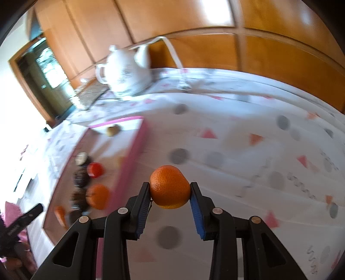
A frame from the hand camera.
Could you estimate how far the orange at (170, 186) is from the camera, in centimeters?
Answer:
10.1 centimeters
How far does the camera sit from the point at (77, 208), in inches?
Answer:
6.6 inches
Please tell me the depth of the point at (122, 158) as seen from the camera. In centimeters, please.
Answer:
20.3 centimeters
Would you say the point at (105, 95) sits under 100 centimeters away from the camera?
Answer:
Yes
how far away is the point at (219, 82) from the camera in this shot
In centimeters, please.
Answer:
30.4 centimeters
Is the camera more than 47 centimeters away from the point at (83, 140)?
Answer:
No
